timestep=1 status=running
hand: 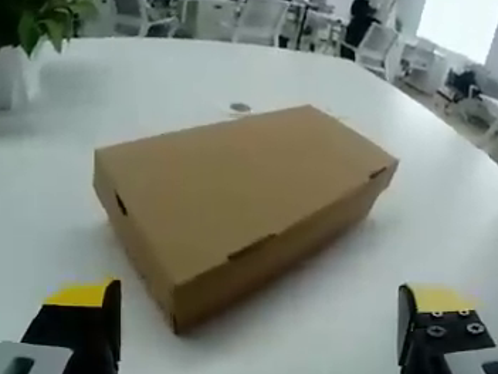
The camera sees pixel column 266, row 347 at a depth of 22.6 centimeters.
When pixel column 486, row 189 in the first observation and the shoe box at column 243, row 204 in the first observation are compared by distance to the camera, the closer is the shoe box at column 243, row 204 in the first observation.
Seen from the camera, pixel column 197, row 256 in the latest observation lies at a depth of 18.2 centimeters.
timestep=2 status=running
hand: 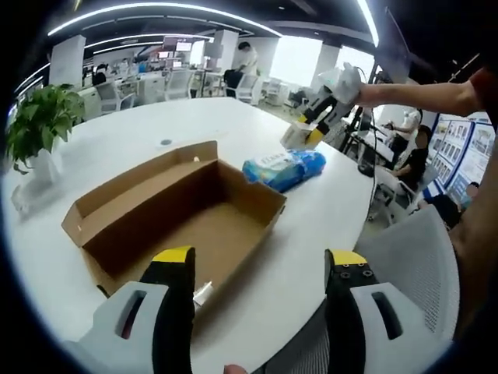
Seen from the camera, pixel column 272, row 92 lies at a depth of 437.2 centimeters.
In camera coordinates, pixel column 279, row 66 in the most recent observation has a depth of 451.6 centimeters.
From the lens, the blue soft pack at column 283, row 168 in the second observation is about 38.1 centimeters away.
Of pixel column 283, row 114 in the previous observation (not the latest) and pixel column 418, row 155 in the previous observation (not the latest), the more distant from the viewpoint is pixel column 418, row 155 in the previous observation (not the latest).
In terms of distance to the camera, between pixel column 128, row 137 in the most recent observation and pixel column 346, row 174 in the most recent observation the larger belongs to pixel column 346, row 174 in the most recent observation.
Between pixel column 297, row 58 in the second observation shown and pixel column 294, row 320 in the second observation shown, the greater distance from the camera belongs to pixel column 297, row 58 in the second observation shown.
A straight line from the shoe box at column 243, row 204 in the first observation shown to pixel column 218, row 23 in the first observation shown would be 288.7 centimeters long.
